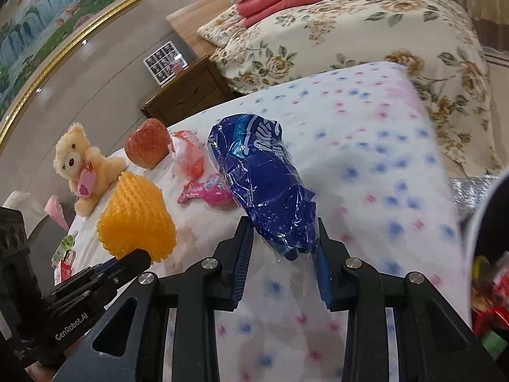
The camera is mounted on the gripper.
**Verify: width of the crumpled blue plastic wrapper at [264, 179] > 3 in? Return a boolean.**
false

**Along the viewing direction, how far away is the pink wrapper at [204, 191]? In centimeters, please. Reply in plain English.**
From the viewpoint of this photo, the pink wrapper at [204, 191] is 21.3 cm away.

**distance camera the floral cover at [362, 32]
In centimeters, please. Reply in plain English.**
The depth of the floral cover at [362, 32] is 61.4 cm.

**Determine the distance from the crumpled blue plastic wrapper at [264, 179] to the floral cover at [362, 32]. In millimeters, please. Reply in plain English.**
The real-world distance between the crumpled blue plastic wrapper at [264, 179] and the floral cover at [362, 32] is approximately 762 mm.

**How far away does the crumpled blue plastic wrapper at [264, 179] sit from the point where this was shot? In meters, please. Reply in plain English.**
From where the picture was taken, the crumpled blue plastic wrapper at [264, 179] is about 0.110 m away.

